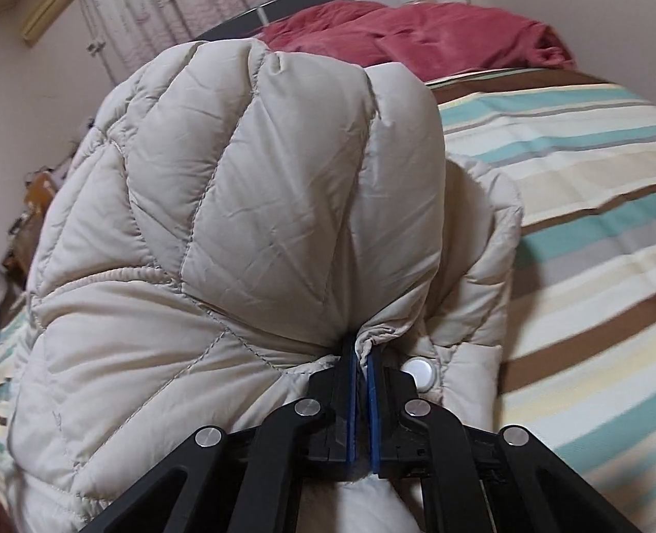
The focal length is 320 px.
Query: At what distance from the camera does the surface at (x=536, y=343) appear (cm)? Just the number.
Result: 12.9
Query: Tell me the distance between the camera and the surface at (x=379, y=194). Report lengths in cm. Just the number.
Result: 10.9
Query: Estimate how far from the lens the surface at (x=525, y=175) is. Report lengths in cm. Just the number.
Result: 19.9
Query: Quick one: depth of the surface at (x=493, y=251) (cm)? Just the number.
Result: 13.0
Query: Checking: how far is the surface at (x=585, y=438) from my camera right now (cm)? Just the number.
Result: 9.0
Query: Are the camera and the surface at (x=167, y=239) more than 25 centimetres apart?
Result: no
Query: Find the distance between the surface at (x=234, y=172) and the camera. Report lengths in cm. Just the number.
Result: 10.8
